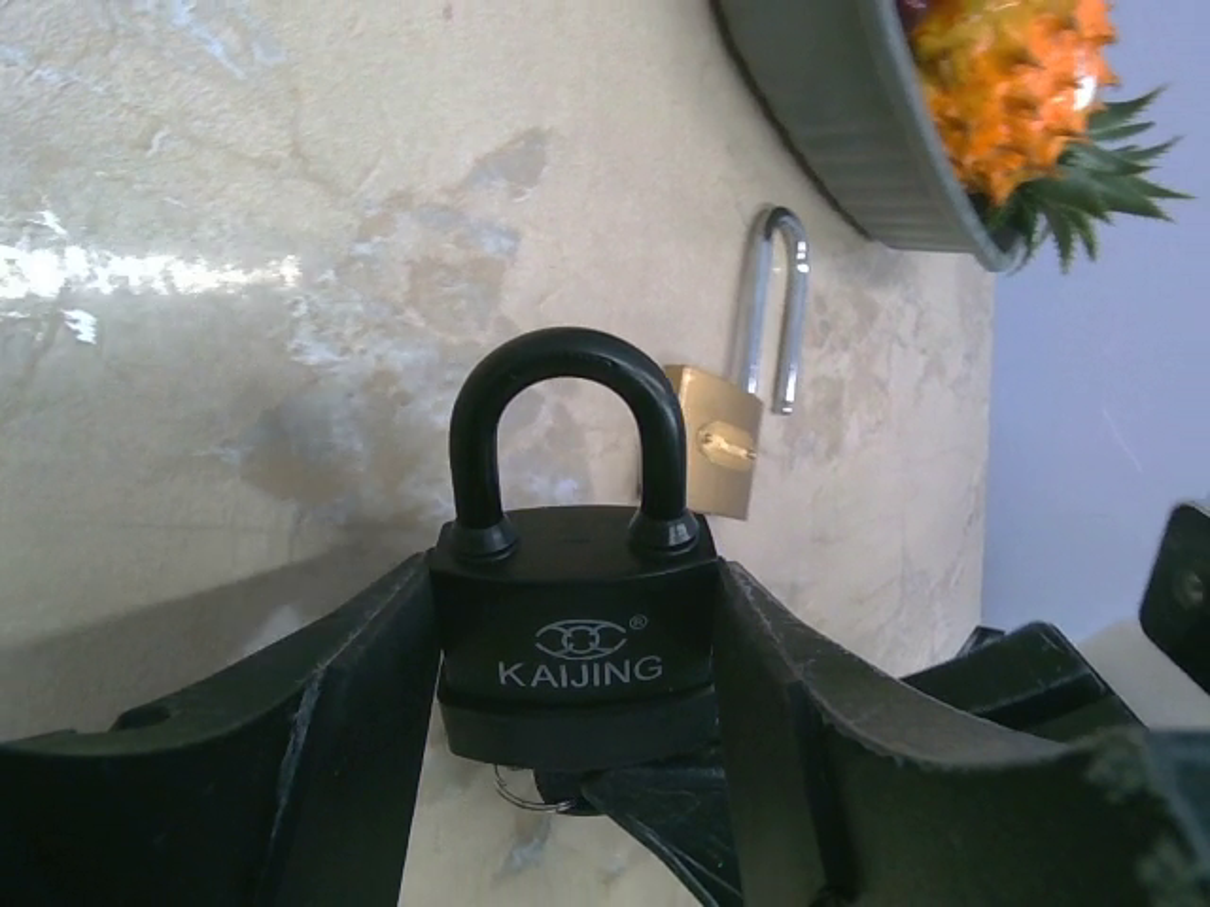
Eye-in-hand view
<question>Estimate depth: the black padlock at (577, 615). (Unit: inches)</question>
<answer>5.0 in from the camera.</answer>
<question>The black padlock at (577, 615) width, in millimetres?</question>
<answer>Approximately 52 mm.</answer>
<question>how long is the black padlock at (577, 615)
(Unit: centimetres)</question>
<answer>Probably 8.1 cm.</answer>
